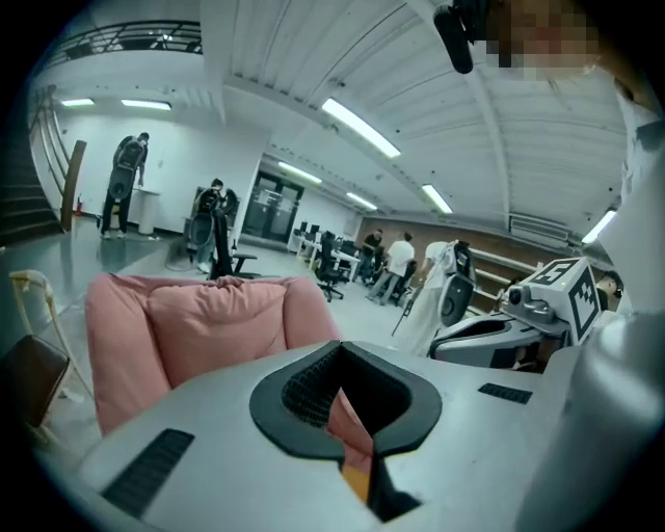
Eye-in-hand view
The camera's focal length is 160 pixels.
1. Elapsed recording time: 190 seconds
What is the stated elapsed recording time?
190 seconds
2. What margin of depth does pixel (269, 158) have over pixel (398, 167)?
0.62 m
3. Measure the pink armchair at (197, 334) to pixel (405, 298), straight line.
3.63 m
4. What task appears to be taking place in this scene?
Possibly collecting data with hand-held grippers
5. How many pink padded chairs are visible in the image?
There is one pink padded chair.
6. depth of the pink armchair at (197, 334)
0.25 m
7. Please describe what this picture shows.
A wide-angle view from a gripper-mounted camera shows a pink padded chair in a bright indoor workspace, with several people and pieces of equipment in the background.
